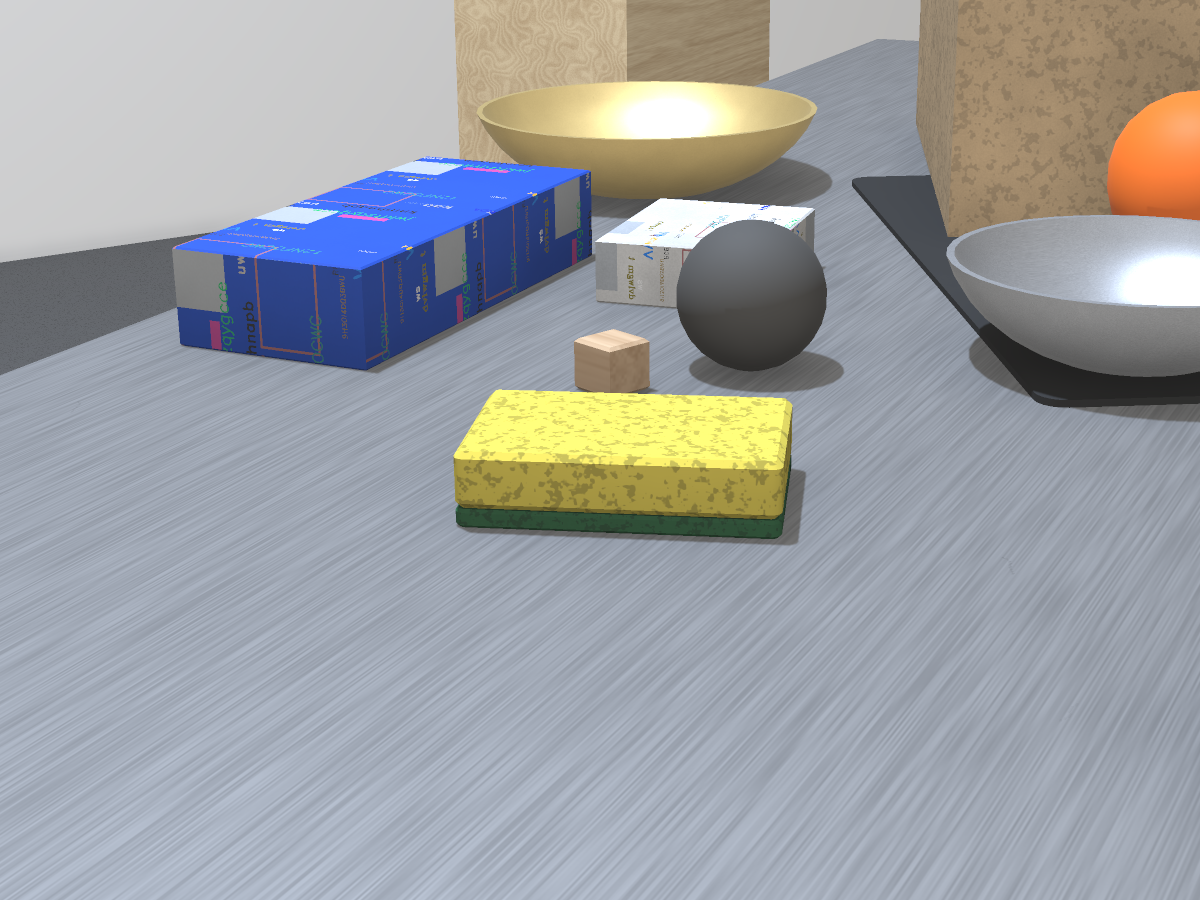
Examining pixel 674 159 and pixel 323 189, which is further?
pixel 323 189

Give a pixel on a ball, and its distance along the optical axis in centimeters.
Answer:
[751,295], 72.4 centimeters

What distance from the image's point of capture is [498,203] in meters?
0.852

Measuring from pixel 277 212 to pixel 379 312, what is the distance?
103 millimetres

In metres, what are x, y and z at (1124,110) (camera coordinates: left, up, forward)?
(-0.241, 0.156, 0.917)

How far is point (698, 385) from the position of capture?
29.20 inches

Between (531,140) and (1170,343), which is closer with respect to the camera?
(1170,343)

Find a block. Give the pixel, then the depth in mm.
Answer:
(612, 362), 722 mm

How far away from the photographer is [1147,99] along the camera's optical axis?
3.001 ft

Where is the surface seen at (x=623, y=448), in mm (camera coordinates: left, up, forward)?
(-7, 0, 603)

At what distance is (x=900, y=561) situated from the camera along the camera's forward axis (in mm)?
580

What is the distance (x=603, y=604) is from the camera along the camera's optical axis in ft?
1.818

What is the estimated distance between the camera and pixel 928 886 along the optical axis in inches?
16.37

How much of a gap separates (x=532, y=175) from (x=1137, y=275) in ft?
0.894

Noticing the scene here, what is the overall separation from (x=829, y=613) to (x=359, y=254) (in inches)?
11.72

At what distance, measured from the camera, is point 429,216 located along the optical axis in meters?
0.830

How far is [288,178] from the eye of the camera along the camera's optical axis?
4.320m

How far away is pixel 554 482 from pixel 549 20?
6.405 ft

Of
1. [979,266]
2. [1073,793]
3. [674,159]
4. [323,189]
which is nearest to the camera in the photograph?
[1073,793]
